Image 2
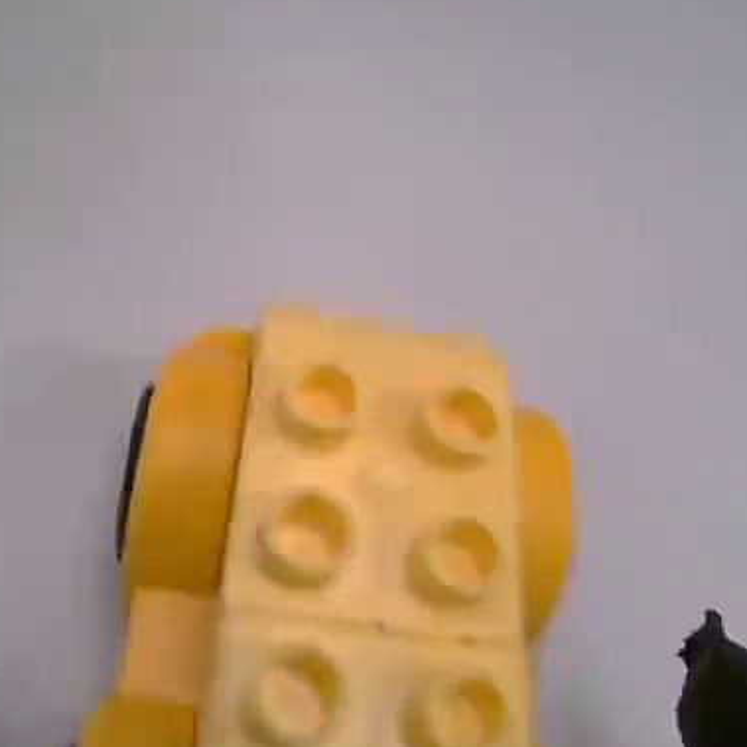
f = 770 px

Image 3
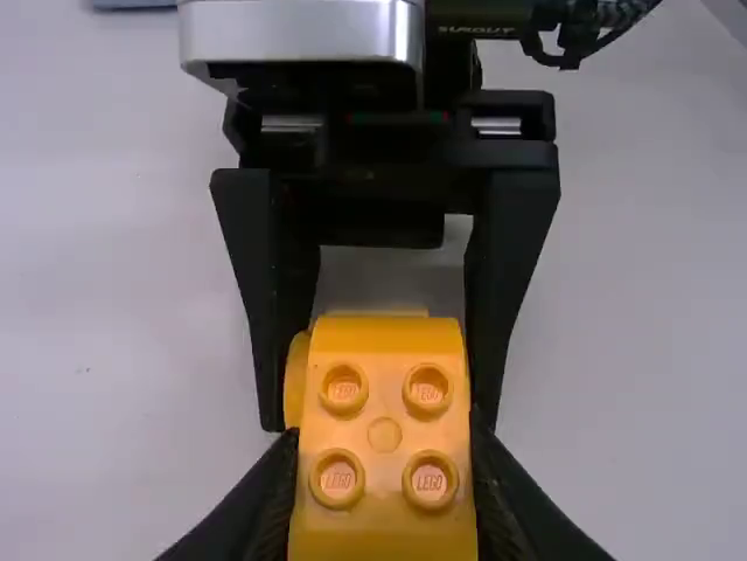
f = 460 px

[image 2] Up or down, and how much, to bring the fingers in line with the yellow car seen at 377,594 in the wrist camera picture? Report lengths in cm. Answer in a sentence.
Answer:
You need 2.1 centimetres up.
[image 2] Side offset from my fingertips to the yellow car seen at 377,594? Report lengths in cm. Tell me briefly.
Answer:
Estimate: 0.7 centimetres right.
